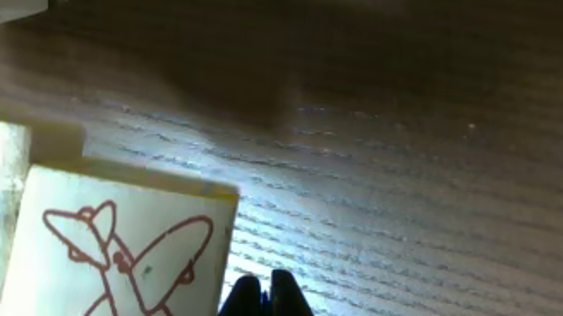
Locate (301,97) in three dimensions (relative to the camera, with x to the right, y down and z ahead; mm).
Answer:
(5, -15, 134)

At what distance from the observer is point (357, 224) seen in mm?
139

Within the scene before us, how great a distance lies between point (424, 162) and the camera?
0.438 ft

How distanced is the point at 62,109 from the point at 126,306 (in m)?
0.085

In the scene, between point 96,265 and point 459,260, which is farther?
point 459,260

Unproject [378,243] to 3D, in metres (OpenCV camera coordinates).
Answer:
(0.023, 0.021, 0.140)

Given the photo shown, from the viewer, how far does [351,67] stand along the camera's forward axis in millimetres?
131

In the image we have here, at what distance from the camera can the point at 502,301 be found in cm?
13.8

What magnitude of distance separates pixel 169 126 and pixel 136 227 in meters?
0.069

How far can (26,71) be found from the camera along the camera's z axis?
0.471ft

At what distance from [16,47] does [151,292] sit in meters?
0.098

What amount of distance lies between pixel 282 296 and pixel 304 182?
5.8 centimetres

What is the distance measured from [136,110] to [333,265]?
0.209ft

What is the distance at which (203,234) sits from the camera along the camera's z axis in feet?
0.248

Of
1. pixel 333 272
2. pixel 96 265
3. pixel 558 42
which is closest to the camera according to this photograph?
pixel 96 265

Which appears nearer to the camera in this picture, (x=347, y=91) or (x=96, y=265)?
(x=96, y=265)

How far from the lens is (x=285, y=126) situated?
0.448 feet

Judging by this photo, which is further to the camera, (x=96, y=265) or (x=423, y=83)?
(x=423, y=83)

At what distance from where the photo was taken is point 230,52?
134 millimetres

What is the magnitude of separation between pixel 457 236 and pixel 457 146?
0.071ft

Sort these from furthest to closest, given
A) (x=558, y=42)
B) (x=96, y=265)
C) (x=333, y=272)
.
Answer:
1. (x=333, y=272)
2. (x=558, y=42)
3. (x=96, y=265)

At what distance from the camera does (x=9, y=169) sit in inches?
3.02

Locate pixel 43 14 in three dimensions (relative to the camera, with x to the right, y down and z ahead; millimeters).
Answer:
(-62, -37, 139)
